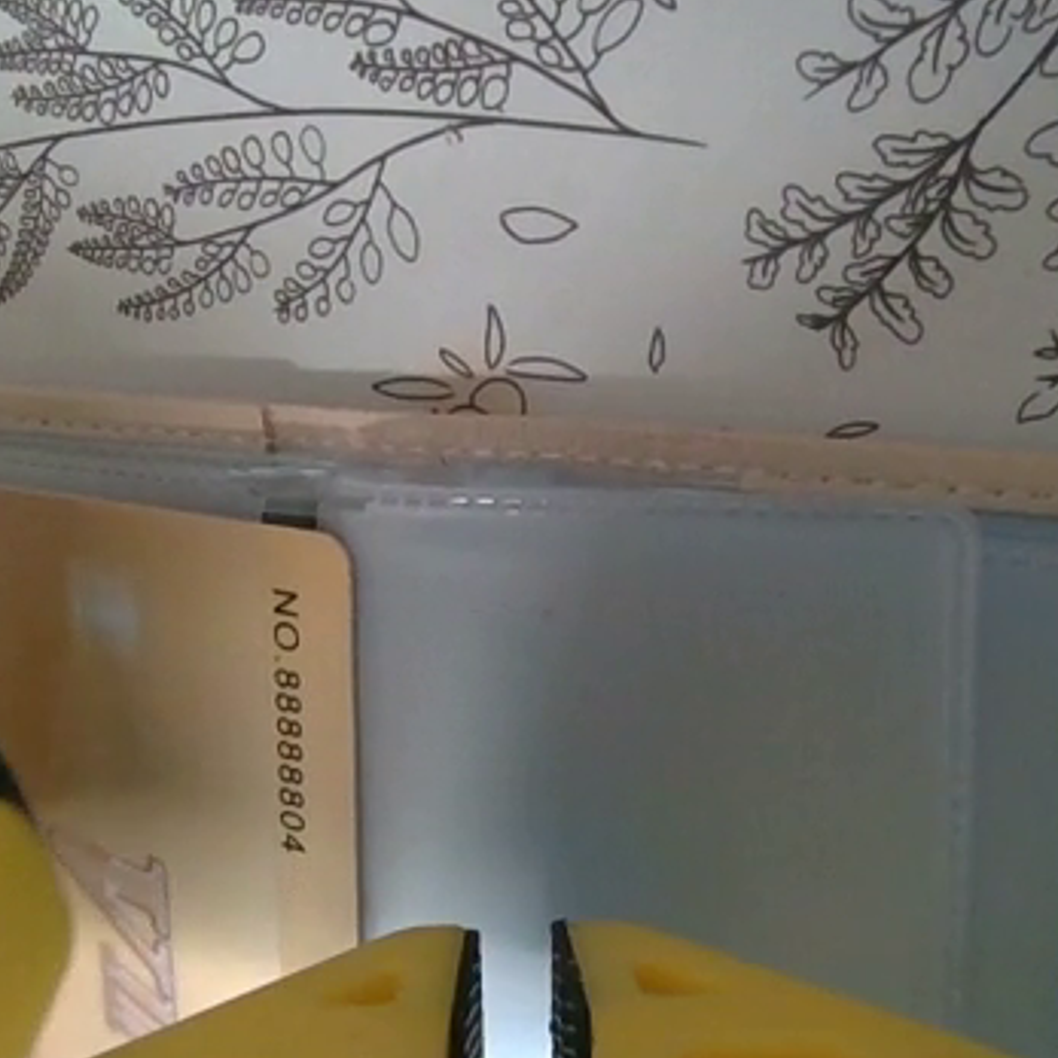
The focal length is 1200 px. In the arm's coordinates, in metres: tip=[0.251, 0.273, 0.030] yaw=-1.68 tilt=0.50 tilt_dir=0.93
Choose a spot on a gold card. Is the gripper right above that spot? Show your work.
Gold card: pixel (150, 660)
Where the gripper would land: (570, 911)
Offset right in the picture ≈ -0.041 m
Offset up in the picture ≈ 0.020 m
Picture right, in the arm's axes = (cos(yaw), sin(yaw)) = (cos(-1.68), sin(-1.68)) = (-0.109, -0.994)
Picture up, in the arm's axes = (-sin(yaw), cos(yaw)) = (0.994, -0.109)
Move = offset right × picture right + offset up × picture up = -0.041 × (-0.109, -0.994) + 0.020 × (0.994, -0.109) = (0.024, 0.039) m
Goal = tip + move = (0.251, 0.273) + (0.024, 0.039) = (0.275, 0.312) m
Distance to move = √(0.024² + 0.039²) = 0.046 m
Lined up (within 0.02 m)? 0.046 ≥ 0.02, so no
